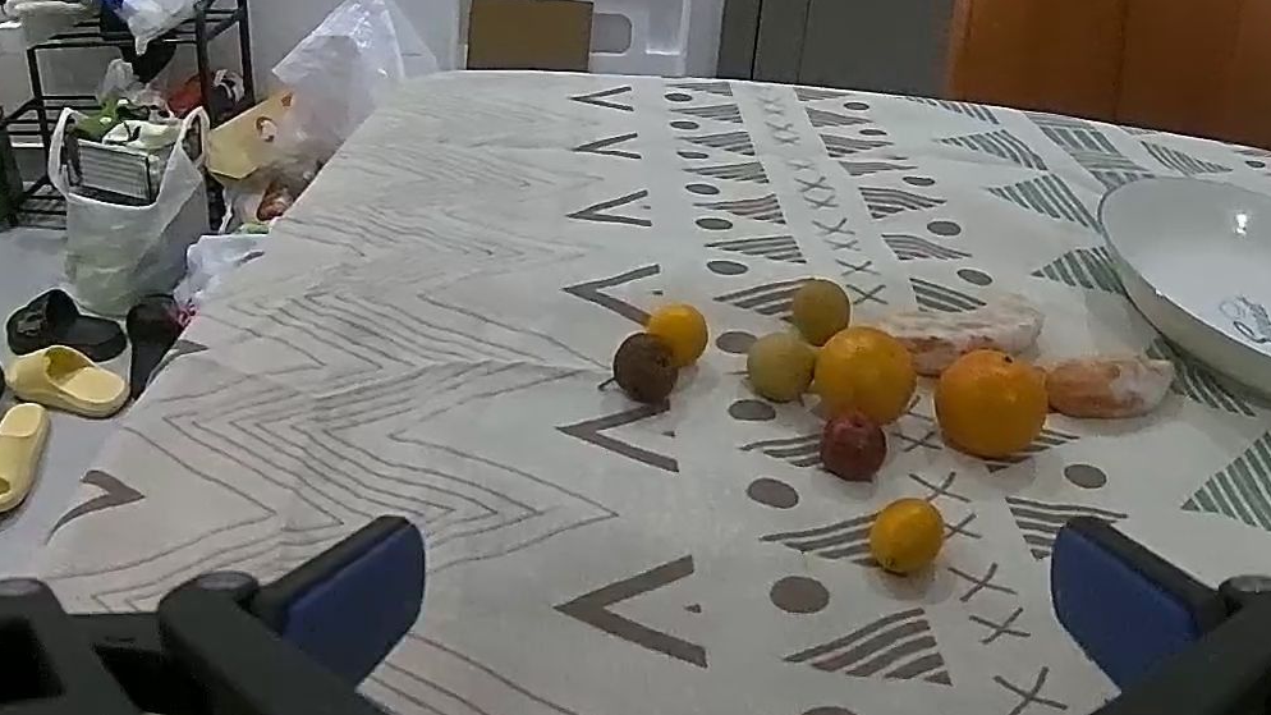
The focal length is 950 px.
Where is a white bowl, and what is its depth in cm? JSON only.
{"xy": [1233, 273], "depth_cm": 50.6}
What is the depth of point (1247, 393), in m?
0.412
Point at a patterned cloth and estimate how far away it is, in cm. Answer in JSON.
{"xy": [650, 596], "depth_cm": 28.0}
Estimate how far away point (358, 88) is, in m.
1.620
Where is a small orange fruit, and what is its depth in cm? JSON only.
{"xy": [991, 400], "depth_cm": 34.8}
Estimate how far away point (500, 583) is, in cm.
27.5
